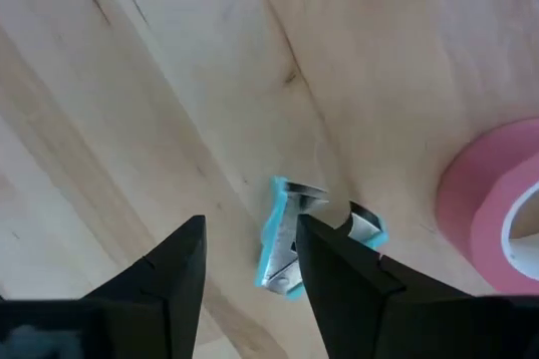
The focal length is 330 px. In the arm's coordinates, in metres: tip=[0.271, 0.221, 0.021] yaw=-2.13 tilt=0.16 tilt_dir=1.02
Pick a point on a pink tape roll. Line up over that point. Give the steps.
Pink tape roll: pixel (500, 229)
Where the gripper would land: (263, 198)
Offset right in the image ~ 0.076 m
Offset up in the image ~ 0.004 m
Image right, in the arm's axes = (cos(yaw), sin(yaw)) = (cos(-2.13), sin(-2.13)) = (-0.531, -0.848)
Image up, in the arm's axes = (-sin(yaw), cos(yaw)) = (0.848, -0.531)
Move = offset right * image right + offset up * image up = 0.076 * (-0.531, -0.848) + 0.004 * (0.848, -0.531) = (-0.037, -0.067) m
Goal = tip + move = (0.271, 0.221) + (-0.037, -0.067) = (0.234, 0.154) m
Length of the move = sqrt((-0.037)**2 + (-0.067)**2) = 0.077 m
Lined up before the move (within 0.02 m)? 0.077 >= 0.02, so no
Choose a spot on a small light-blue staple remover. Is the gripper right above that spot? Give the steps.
Small light-blue staple remover: pixel (281, 244)
Where the gripper would land: (263, 198)
Offset right in the image ~ 0.009 m
Offset up in the image ~ -0.018 m
Image right, in the arm's axes = (cos(yaw), sin(yaw)) = (cos(-2.13), sin(-2.13)) = (-0.531, -0.848)
Image up, in the arm's axes = (-sin(yaw), cos(yaw)) = (0.848, -0.531)
Move = offset right * image right + offset up * image up = 0.009 * (-0.531, -0.848) + (-0.018) * (0.848, -0.531) = (-0.020, 0.002) m
Goal = tip + move = (0.271, 0.221) + (-0.020, 0.002) = (0.251, 0.223) m
Length of the move = sqrt((-0.020)**2 + 0.002**2) = 0.02010 m
Lined up (within 0.02 m)? 0.02010 >= 0.02, so no
